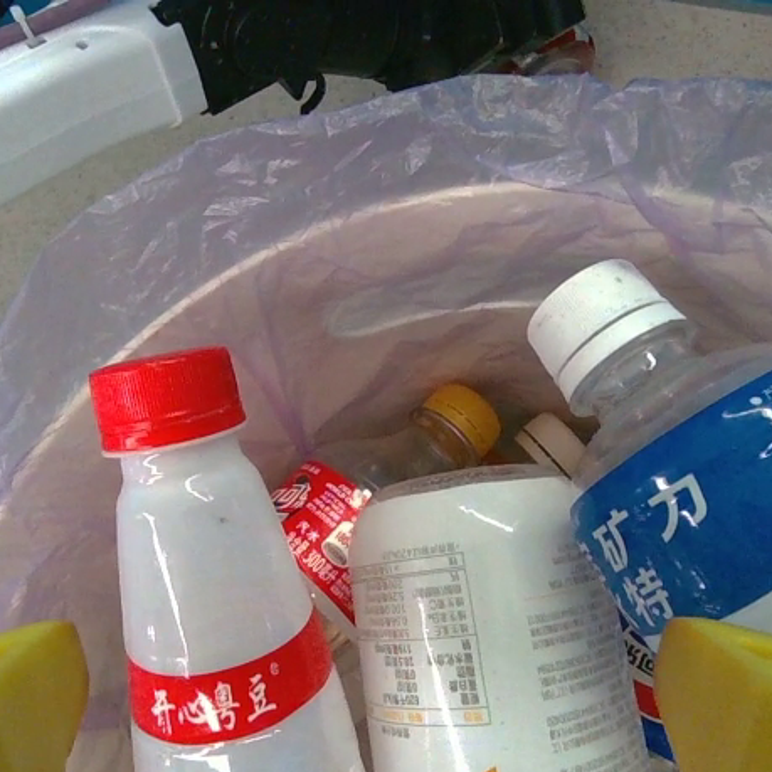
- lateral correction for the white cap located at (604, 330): 0.06 metres right
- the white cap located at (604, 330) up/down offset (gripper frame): 0.02 metres up
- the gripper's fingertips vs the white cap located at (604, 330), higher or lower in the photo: lower
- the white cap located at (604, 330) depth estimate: 0.15 metres
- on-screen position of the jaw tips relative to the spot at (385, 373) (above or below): below
